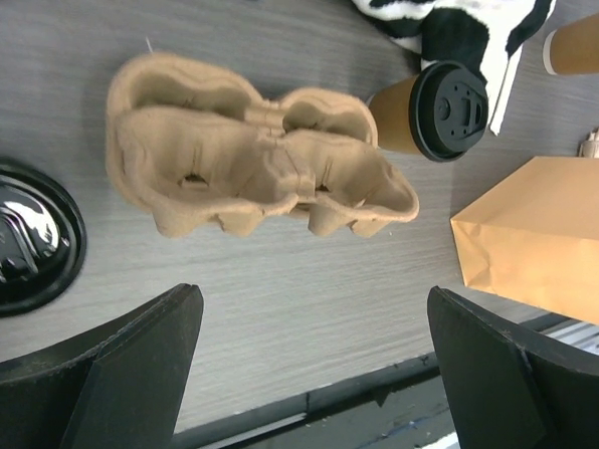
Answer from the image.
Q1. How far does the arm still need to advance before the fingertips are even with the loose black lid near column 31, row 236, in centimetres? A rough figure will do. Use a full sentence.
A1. In the pointing direction, the distance still to close between the jaws and the loose black lid near column 31, row 236 is 7 centimetres.

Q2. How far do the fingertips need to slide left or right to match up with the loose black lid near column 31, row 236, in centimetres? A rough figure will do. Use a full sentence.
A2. For the fingers to line up with the loose black lid near column 31, row 236, the hand should shift 17 centimetres left.

